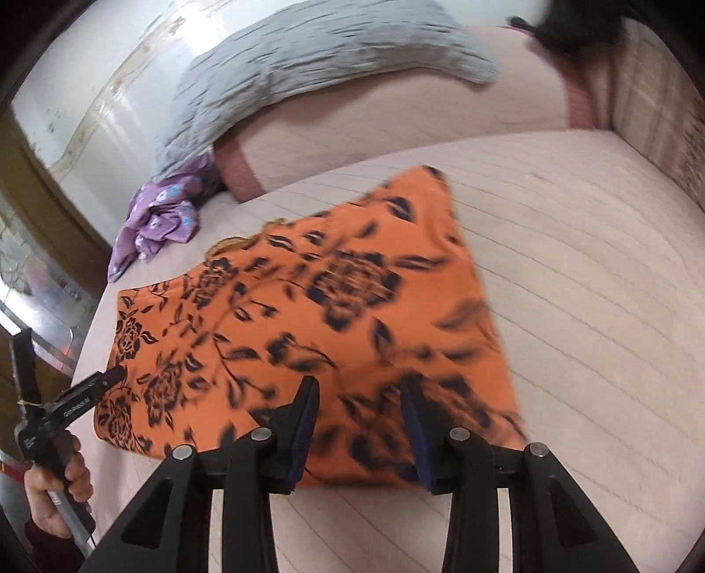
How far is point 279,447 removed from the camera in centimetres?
7.3

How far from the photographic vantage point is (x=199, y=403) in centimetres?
18.6

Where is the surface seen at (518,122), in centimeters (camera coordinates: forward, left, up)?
(31.9, -28.2, 32.2)

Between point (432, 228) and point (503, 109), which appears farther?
point (503, 109)

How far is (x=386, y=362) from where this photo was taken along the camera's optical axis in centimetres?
17.6

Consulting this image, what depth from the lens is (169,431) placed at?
0.181 m

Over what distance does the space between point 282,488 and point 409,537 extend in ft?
0.384

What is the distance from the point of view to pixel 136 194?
61.1cm

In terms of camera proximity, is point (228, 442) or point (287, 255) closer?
point (228, 442)

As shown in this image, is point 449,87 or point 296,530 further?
point 449,87

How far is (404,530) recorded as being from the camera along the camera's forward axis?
122 millimetres

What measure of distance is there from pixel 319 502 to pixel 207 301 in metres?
0.222

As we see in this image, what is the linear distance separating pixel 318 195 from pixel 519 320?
12.71 inches

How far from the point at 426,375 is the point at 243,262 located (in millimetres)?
224

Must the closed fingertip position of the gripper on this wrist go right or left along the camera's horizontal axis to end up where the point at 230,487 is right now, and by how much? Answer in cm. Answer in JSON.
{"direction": "left", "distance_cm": 3.3}

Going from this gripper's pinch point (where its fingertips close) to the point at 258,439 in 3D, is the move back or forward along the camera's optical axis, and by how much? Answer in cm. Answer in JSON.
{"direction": "back", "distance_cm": 5.6}

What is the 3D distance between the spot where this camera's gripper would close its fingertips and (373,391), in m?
0.043

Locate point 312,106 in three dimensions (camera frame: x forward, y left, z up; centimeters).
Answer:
(35.0, 7.2, 33.4)

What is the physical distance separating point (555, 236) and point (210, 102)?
517mm

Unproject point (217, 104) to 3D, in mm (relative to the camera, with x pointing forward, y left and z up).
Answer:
(299, 225, 331)

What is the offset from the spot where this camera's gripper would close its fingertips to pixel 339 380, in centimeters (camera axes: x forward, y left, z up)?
(4.9, 1.2, -1.3)

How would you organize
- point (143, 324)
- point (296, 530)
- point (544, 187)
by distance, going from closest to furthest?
point (296, 530) → point (544, 187) → point (143, 324)

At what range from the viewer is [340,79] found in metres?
0.291

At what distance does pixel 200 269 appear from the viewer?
307 millimetres

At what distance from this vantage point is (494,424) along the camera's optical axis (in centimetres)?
12.1

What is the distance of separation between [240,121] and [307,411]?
50.8cm

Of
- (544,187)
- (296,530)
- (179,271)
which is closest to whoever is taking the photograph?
(296,530)
